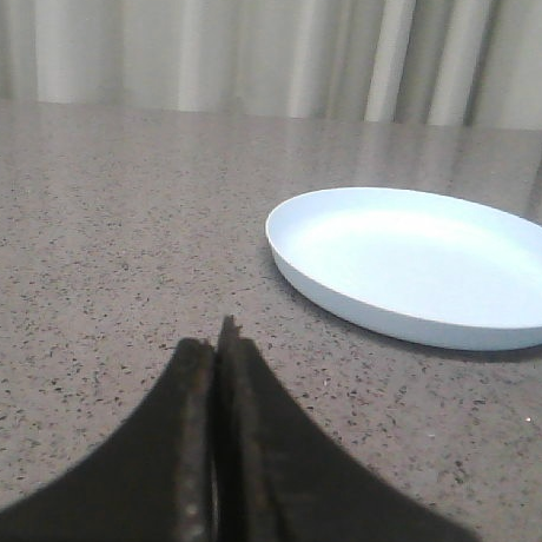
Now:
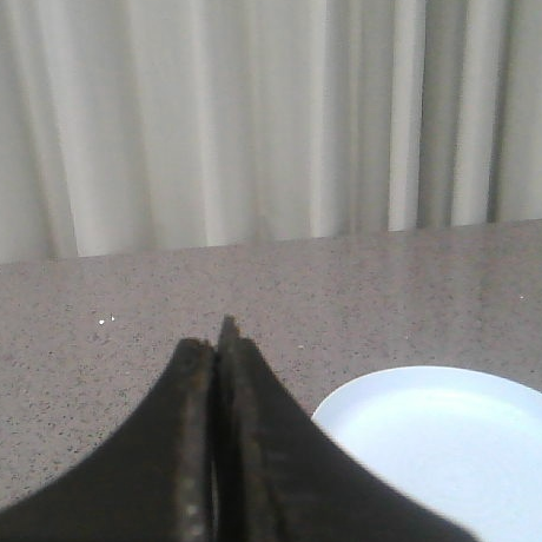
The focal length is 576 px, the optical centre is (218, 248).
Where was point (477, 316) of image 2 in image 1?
[450, 181]
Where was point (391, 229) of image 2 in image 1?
[368, 119]
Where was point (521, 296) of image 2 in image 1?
[494, 174]
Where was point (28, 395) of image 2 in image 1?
out of view
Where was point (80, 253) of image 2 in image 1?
[40, 101]
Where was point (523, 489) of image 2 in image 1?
[490, 290]
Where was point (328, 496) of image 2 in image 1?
on the gripper
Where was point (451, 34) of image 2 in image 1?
out of view
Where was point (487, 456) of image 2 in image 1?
[454, 266]
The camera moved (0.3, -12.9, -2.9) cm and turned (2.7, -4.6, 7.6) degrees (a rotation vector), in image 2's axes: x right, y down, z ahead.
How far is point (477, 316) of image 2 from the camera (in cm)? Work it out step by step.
Match in image 1: (450, 181)
Lens distortion: small
Corrected for the turn = (450, 181) rotated by (-2.7, 4.6, -7.6) degrees = (494, 172)
Disparity in y = 172 - 316 = -144 px
Pixels from centre = 172 - 248 = -76 px
Depth = (focal length * move down - pixels from centre * move ahead) / disparity = (576 * (-12.9) - (-76) * (-2.9)) / (-144) = (-7430.4 - 220.4) / (-144) = -7650.8 / (-144) = 53.1 cm
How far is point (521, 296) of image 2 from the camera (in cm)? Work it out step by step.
Match in image 1: (494, 174)
Lens distortion: small
Corrected for the turn = (494, 174) rotated by (-2.7, 4.6, -7.6) degrees = (540, 159)
Disparity in y = 159 - 296 = -137 px
Pixels from centre = 159 - 248 = -89 px
Depth = (focal length * move down - pixels from centre * move ahead) / disparity = (576 * (-12.9) - (-89) * (-2.9)) / (-137) = (-7430.4 - 258.1) / (-137) = -7688.5 / (-137) = 56.1 cm
